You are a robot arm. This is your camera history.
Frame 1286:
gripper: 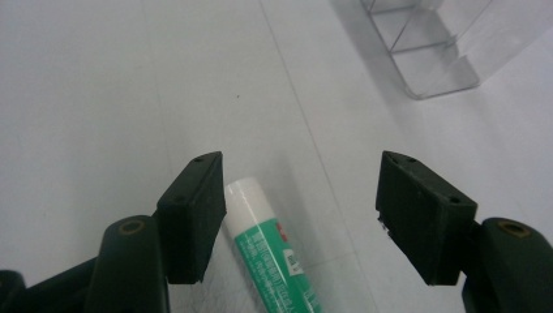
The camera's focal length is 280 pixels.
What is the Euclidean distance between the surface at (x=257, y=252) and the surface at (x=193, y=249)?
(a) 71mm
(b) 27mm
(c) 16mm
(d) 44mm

a

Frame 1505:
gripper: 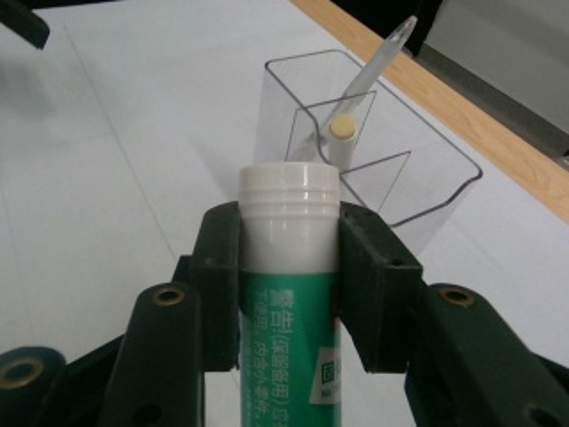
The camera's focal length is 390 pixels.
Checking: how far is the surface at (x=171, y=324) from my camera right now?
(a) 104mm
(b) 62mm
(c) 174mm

b

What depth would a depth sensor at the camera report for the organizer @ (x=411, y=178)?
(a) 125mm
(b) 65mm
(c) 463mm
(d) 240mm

d

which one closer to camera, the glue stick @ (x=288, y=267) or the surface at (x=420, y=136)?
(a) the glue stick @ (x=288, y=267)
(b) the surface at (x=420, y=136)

a

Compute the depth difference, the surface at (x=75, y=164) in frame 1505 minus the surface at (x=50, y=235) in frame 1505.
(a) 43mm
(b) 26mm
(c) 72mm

a

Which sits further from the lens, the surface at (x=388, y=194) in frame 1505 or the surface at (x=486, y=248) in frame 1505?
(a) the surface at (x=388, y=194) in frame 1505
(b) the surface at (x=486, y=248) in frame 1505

b

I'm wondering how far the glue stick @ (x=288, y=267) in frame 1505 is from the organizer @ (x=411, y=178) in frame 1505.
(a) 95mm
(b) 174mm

b

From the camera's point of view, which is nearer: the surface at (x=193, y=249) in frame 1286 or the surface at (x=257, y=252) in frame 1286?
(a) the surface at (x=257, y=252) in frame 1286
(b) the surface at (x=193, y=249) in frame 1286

b

